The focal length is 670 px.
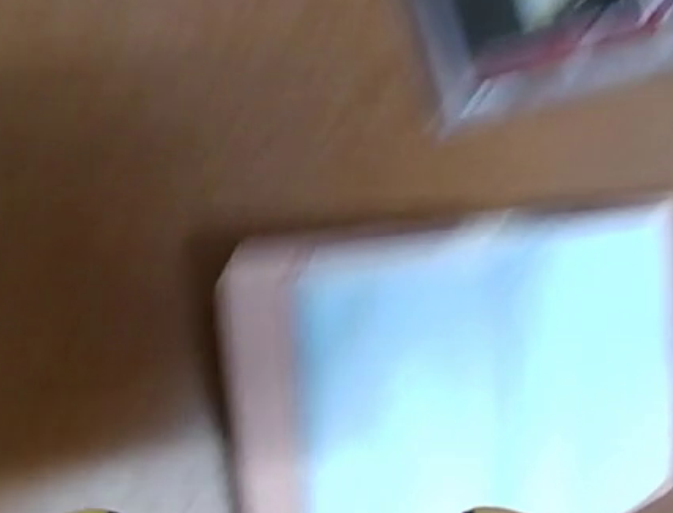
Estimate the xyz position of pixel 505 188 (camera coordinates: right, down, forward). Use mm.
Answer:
(46, -18, 176)

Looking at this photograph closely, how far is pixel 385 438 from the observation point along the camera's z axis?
6.34 inches

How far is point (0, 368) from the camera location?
12.4 centimetres

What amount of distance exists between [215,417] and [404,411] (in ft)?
0.16

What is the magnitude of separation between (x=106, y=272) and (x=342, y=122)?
0.211 ft

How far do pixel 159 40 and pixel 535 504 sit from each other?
16.4cm

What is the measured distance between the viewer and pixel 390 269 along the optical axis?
16.0 cm

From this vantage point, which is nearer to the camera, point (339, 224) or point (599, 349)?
point (339, 224)

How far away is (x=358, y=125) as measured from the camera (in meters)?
0.16

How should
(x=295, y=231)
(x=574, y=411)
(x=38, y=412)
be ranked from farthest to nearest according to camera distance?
(x=574, y=411) > (x=295, y=231) > (x=38, y=412)

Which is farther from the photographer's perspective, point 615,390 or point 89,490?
point 615,390

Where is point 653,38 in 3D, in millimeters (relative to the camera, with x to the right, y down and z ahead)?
(75, -49, 137)

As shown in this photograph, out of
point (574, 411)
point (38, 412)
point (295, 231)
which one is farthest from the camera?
point (574, 411)

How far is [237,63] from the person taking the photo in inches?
5.66

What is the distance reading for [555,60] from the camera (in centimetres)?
14.2

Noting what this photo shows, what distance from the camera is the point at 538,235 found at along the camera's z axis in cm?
18.1

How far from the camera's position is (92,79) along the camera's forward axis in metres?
0.13

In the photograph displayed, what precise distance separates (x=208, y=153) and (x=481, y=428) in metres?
0.10

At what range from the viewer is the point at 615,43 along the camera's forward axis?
0.448 feet

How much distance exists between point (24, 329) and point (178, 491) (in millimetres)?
50

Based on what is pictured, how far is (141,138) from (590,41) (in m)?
0.10

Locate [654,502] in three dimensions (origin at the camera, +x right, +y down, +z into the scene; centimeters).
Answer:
(11.9, 9.3, 21.2)

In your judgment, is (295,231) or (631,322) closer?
(295,231)
